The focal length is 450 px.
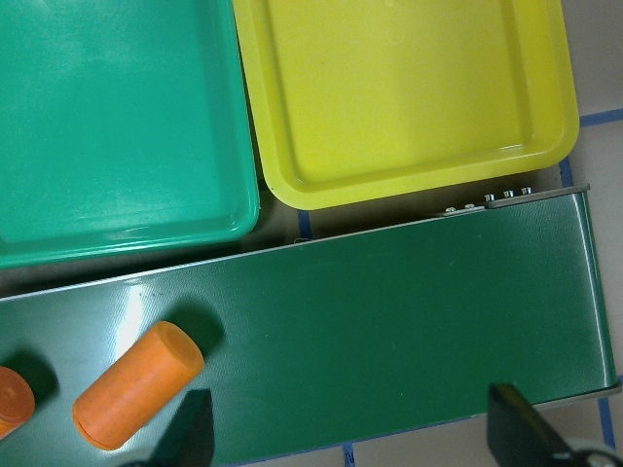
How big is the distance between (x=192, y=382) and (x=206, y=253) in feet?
0.36

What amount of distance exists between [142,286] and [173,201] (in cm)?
8.9

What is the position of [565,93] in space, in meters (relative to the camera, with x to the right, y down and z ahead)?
(0.204, -0.112, 0.368)

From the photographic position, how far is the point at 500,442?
0.14 m

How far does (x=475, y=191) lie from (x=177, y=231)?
0.26 metres

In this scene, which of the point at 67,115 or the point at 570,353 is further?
the point at 67,115

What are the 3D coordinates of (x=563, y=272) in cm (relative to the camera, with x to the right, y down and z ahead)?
(18.4, 3.2, 33.6)

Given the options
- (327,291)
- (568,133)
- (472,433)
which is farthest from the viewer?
(472,433)

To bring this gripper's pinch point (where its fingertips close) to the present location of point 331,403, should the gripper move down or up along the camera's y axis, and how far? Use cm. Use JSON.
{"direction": "down", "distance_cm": 6.9}

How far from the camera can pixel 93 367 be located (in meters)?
0.34

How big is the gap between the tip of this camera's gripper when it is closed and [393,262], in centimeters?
18.4

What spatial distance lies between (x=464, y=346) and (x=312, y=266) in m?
0.13

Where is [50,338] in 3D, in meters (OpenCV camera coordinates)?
(-0.198, 0.080, 0.332)

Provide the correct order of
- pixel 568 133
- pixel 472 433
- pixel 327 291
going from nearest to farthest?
pixel 327 291
pixel 568 133
pixel 472 433

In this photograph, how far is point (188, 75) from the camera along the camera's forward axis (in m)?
0.39

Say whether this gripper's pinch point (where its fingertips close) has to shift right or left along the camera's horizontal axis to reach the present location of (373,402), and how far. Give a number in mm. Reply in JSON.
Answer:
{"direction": "right", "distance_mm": 31}

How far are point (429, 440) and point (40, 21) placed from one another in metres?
0.50

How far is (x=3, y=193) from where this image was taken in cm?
38.8

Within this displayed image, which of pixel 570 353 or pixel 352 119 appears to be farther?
pixel 352 119

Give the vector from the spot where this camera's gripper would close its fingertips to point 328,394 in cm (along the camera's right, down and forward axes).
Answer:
(-0.2, 6.2, 17.5)

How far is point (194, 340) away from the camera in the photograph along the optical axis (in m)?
0.34

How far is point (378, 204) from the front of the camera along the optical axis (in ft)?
1.31

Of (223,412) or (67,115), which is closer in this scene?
(223,412)

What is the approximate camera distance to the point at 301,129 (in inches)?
15.39

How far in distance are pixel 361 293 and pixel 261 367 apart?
0.09 meters

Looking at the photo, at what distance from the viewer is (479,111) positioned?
0.39m

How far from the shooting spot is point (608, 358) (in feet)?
1.11
